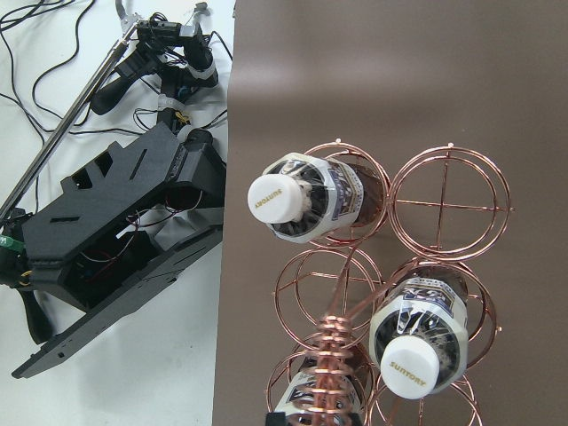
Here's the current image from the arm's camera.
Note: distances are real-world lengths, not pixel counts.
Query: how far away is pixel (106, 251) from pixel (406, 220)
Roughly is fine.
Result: 41 centimeters
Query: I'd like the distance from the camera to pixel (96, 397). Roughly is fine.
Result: 70 centimeters
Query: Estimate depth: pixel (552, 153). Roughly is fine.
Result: 44 centimeters
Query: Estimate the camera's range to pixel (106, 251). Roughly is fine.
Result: 58 centimeters
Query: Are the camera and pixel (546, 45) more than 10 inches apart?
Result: yes
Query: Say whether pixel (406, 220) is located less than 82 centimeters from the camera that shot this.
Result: yes
